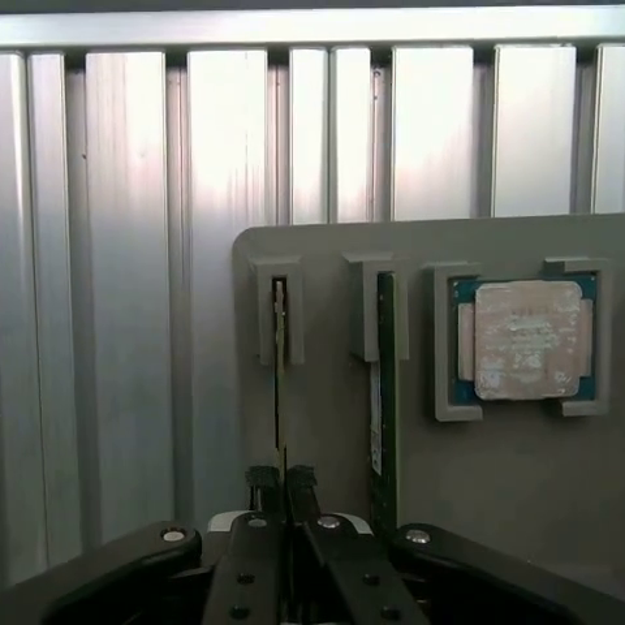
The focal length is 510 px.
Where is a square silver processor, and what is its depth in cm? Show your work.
Location: (533, 324)
Opposite edges: (531, 280), (531, 399)
Apparent size = 399 − 280 = 119 px
Actual size ≈ 4.2 cm
Distance from the camera = focal length × actual size / apparent size = 510 × 4.2 / 119 = 18.0 cm
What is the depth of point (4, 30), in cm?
19.6
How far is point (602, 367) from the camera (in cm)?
18.1
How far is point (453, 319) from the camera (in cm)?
18.1
